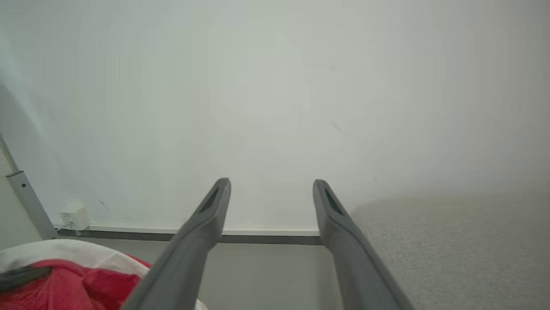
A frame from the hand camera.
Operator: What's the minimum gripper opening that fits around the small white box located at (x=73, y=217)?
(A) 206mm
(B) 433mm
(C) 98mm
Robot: (C) 98mm
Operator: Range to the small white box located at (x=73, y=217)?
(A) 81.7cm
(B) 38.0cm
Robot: (A) 81.7cm
